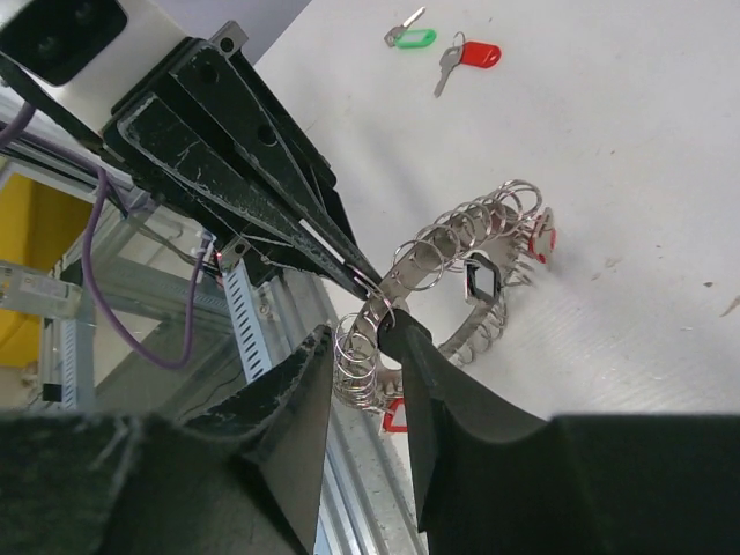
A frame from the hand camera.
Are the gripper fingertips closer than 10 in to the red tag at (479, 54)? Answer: no
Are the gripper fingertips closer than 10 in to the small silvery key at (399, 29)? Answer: no
